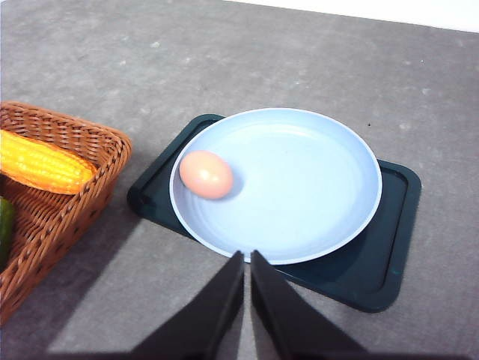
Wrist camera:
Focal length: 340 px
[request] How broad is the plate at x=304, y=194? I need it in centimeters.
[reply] The plate at x=304, y=194: about 19.3 centimeters.
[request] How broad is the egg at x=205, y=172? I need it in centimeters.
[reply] The egg at x=205, y=172: about 5.4 centimeters.
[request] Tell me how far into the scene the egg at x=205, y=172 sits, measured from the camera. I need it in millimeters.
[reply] About 314 millimeters from the camera.
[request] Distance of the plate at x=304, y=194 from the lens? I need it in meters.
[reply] Its depth is about 0.333 meters.
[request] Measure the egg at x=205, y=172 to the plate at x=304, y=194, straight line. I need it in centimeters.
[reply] Around 10.0 centimeters, point to point.
